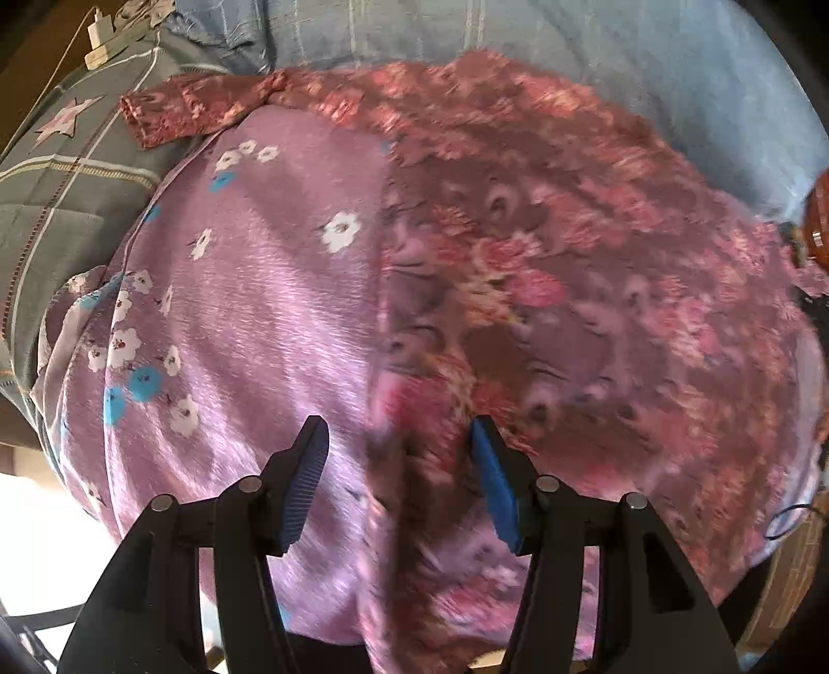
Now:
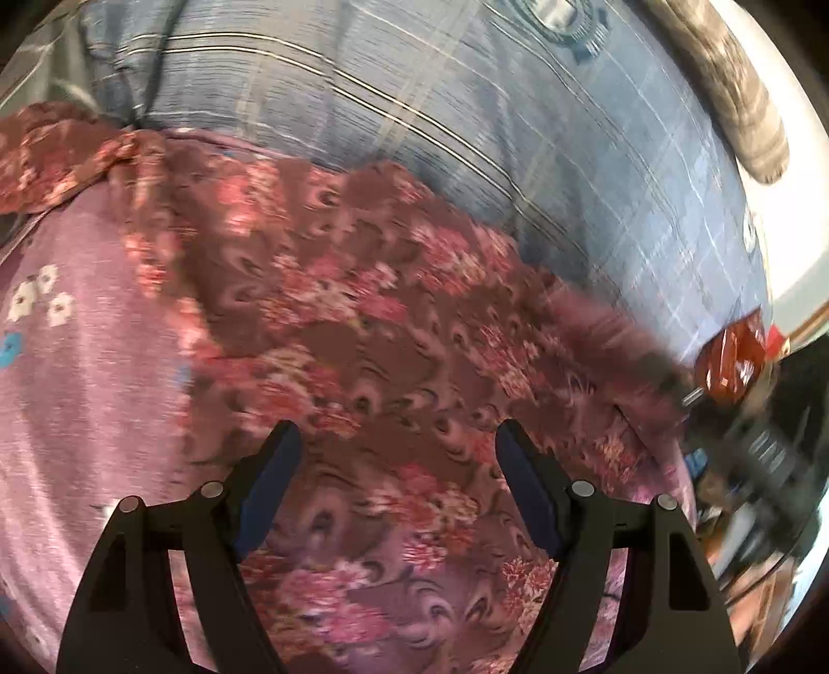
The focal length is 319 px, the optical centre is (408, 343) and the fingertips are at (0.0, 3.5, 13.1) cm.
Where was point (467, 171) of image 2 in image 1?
[541, 51]
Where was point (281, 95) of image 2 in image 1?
[380, 29]
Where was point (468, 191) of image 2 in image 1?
[547, 62]
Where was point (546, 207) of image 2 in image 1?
[612, 67]
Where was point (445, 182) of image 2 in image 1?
[528, 59]
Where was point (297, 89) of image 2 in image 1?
[391, 22]
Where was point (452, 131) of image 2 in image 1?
[517, 24]
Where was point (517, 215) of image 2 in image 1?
[591, 74]
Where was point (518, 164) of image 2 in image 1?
[575, 40]
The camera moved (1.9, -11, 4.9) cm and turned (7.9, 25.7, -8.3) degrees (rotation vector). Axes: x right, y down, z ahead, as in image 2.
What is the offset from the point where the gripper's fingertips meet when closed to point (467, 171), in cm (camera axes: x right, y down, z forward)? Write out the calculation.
Match in image 1: (541, 51)
Lens distortion: too large to triangulate
Depth by eye ≈ 23.7 cm
Right of the camera ≈ 4.9 cm
Down from the camera ≈ -14.5 cm
From the fingertips = (right, down, depth) - fingertips = (4.9, -14.5, 23.7) - (0.0, 3.5, 13.1) = (4.9, -18.0, 10.6) cm
If I closed now, would that point be between the fingertips? no
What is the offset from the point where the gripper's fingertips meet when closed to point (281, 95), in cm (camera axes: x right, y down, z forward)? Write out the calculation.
Match in image 1: (380, 29)
Lens distortion: too large to triangulate
Depth by eye ≈ 17.7 cm
Right of the camera ≈ -10.0 cm
Down from the camera ≈ -19.5 cm
From the fingertips = (right, down, depth) - fingertips = (-10.0, -19.5, 17.7) - (0.0, 3.5, 13.1) = (-10.0, -23.0, 4.6) cm
If I closed now, would that point be between the fingertips? no
